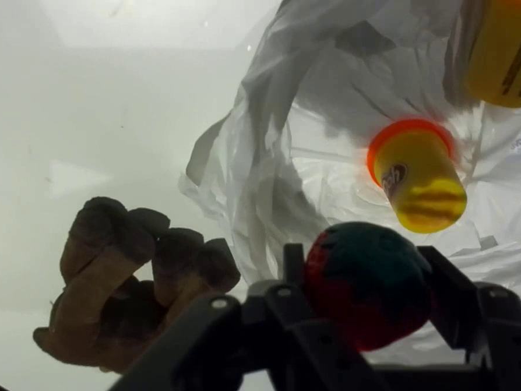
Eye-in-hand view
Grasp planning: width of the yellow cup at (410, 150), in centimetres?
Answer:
Measured across, the yellow cup at (410, 150) comes to 4 centimetres.
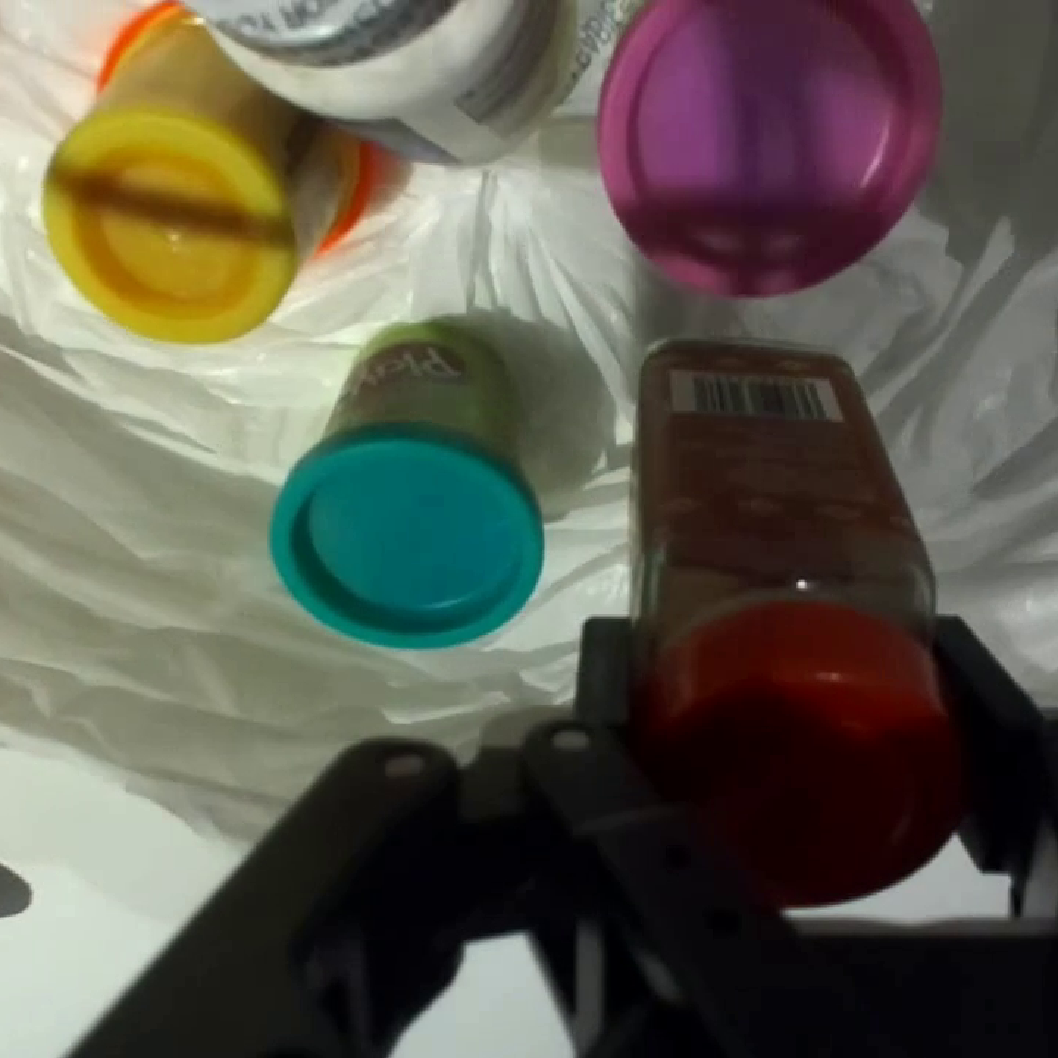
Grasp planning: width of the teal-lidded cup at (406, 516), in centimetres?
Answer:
Measured across, the teal-lidded cup at (406, 516) comes to 5 centimetres.
